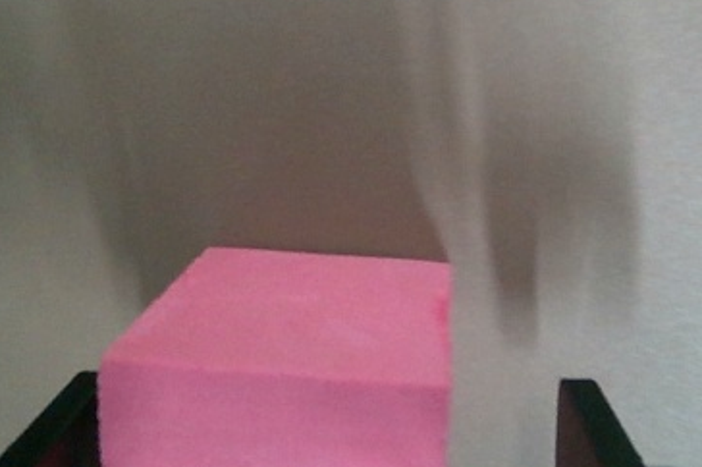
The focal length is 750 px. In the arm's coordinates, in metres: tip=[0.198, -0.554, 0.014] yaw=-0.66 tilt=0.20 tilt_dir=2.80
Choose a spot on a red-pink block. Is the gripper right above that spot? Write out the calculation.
Red-pink block: at (280, 435)
Going straight down, the gripper lands at: (339, 416)
Error right in the image ≈ 0.002 m
Error up in the image ≈ 0.019 m (measured in the arm's xy plane; from this camera angle, the point appears below the landing spot)
Image right, in the arm's axes = (cos(yaw), sin(yaw)) = (cos(-0.66), sin(-0.66)) = (0.790, -0.613)
Image up, in the arm's axes = (-sin(yaw), cos(yaw)) = (0.613, 0.790)
Move = error right × image right + error up × image up = 0.002 × (0.790, -0.613) + 0.019 × (0.613, 0.790) = (0.013, 0.014) m
Goal = tip + move = (0.198, -0.554) + (0.013, 0.014) = (0.211, -0.540) m
Distance to move = √(0.013² + 0.014²) = 0.019 m
Lined up (within 0.02 m)? 0.019 < 0.02, so yes
